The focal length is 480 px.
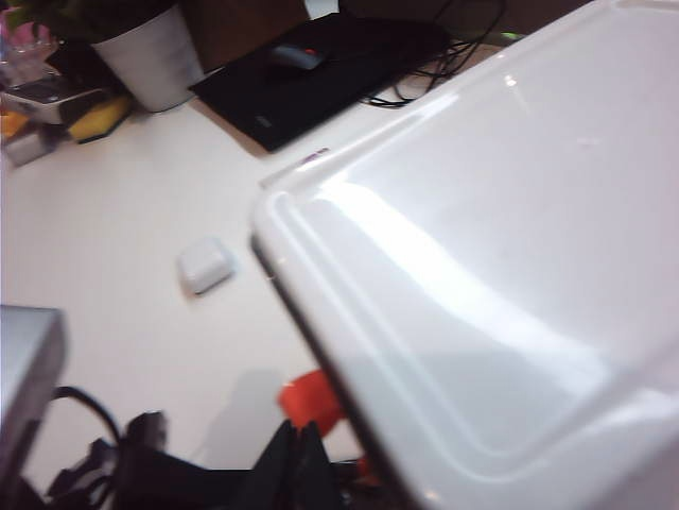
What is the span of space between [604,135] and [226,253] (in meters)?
0.342

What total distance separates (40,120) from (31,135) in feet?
0.125

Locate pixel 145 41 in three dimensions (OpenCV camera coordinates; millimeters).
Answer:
(-322, -341, 782)

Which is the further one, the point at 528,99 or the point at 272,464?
the point at 528,99

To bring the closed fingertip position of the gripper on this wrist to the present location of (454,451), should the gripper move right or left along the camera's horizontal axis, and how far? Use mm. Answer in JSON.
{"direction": "right", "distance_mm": 26}

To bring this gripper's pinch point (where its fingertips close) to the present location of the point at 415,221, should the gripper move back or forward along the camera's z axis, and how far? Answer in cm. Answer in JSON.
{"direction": "forward", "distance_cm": 2.9}

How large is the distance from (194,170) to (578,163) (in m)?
0.555

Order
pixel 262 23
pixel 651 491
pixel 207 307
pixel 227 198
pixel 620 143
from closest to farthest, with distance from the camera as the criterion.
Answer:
pixel 651 491, pixel 620 143, pixel 207 307, pixel 227 198, pixel 262 23

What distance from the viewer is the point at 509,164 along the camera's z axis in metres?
0.129

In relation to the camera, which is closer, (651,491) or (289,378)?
(651,491)

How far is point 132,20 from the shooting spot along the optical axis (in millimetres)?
765

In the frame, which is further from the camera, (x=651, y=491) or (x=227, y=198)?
(x=227, y=198)

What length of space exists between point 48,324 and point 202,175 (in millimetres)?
469

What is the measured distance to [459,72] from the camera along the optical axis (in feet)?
1.800

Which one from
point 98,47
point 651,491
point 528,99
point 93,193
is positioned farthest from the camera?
point 98,47

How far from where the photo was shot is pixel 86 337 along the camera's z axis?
0.419 m

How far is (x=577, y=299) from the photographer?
3.59 inches

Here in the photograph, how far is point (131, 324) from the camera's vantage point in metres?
0.410

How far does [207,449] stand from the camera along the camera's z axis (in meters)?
0.289

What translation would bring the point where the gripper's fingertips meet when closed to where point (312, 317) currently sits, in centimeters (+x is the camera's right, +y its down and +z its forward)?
(0.1, -2.2, 1.7)

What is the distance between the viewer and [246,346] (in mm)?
343

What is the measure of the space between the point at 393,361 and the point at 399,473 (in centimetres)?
2.1

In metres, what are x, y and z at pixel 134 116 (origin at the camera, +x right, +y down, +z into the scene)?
(-0.388, -0.251, 0.889)

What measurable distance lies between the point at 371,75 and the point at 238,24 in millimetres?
432

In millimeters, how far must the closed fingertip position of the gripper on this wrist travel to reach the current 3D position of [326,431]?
26

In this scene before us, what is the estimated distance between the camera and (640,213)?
0.332 ft

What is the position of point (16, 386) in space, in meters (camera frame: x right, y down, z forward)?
(-0.085, 0.034, 0.125)
